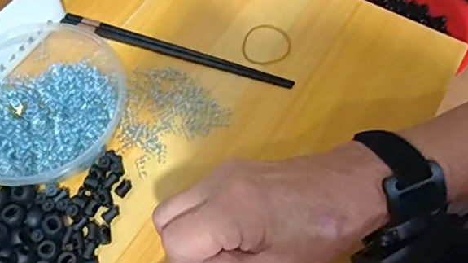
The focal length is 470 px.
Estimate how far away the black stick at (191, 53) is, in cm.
45.0
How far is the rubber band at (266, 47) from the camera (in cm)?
45.3
